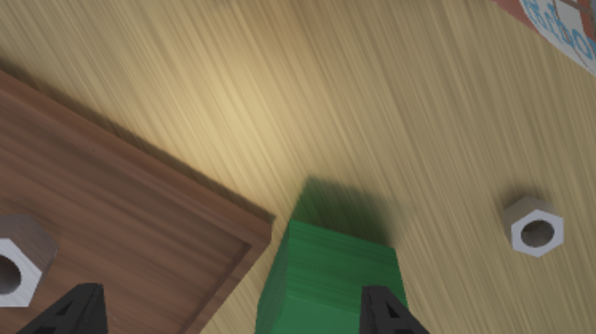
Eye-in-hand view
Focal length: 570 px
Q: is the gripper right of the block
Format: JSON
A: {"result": false}
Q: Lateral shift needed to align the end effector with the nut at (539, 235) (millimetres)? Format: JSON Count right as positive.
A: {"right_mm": 112}
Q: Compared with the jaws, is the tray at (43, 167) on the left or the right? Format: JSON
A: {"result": "left"}
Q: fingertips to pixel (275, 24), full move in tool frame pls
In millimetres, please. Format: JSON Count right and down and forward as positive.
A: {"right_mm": 8, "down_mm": -38, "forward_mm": 100}
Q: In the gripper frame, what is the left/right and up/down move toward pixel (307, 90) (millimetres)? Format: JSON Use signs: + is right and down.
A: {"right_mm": 19, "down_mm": -13}
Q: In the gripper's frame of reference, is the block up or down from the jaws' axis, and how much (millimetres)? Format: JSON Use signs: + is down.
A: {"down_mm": 53}
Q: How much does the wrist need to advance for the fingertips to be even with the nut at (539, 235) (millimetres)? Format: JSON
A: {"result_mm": 94}
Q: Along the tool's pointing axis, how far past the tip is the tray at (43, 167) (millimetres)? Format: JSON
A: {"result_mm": 102}
